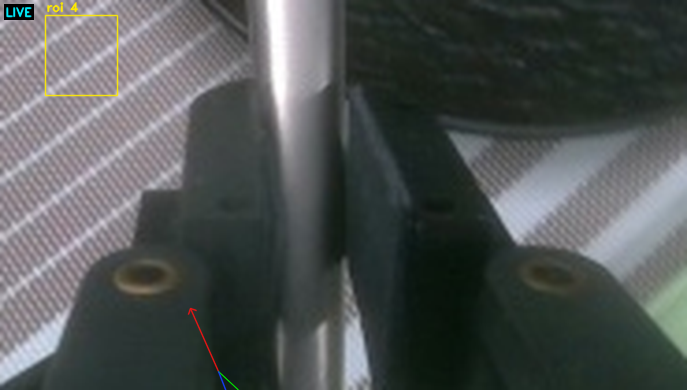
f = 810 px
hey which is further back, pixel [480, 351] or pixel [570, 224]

pixel [570, 224]

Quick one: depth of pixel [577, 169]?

around 0.218 meters

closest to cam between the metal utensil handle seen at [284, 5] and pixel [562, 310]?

pixel [562, 310]

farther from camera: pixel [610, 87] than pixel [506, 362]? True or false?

true

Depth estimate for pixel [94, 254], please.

around 0.196 meters

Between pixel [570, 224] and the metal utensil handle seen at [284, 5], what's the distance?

around 0.140 meters

